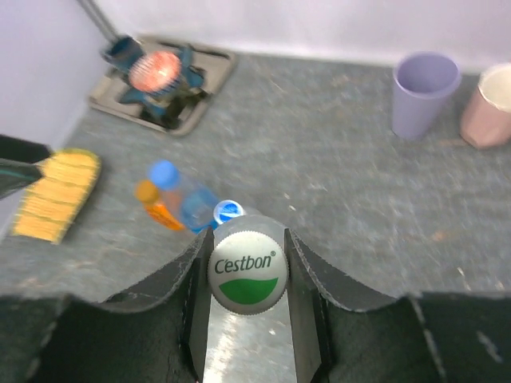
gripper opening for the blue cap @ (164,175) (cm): 4.0
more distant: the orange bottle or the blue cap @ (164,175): orange bottle
